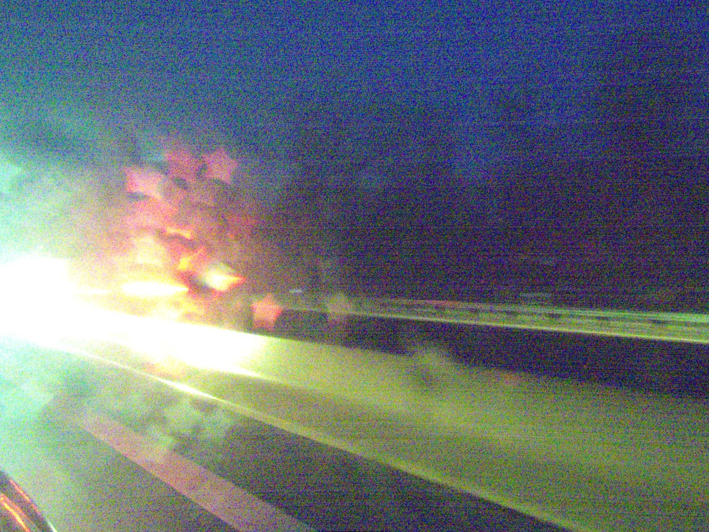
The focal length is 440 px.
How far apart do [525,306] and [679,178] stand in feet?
30.9

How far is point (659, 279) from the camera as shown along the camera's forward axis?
89.6 ft

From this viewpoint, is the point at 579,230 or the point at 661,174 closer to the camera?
the point at 661,174

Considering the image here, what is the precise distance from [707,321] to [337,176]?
1963 centimetres

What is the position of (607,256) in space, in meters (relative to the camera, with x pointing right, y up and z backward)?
(15.01, 0.55, -26.23)

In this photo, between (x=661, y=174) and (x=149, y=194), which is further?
(x=661, y=174)

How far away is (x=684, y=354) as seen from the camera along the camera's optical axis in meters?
3.48

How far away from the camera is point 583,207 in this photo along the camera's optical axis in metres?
26.0

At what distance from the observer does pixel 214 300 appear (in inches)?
332

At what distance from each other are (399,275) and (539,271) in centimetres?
1313

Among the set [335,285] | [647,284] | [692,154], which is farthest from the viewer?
[335,285]

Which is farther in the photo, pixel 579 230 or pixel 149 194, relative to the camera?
pixel 579 230

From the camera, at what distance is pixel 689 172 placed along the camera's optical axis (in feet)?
69.0

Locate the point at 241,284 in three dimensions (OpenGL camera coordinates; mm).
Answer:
(-14205, -2328, -55536)

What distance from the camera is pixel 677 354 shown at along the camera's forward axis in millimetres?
3502

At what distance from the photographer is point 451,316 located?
17.3 feet

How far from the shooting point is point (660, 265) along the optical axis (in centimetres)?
2418

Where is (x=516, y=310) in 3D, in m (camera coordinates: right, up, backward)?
(7.90, -2.09, -21.48)

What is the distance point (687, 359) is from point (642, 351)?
44 cm

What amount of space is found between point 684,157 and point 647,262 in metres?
5.97

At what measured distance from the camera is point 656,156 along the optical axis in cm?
2095

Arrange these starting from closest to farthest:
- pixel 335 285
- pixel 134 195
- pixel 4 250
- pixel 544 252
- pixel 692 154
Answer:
pixel 134 195, pixel 4 250, pixel 692 154, pixel 544 252, pixel 335 285

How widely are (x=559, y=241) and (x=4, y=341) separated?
39.8 meters
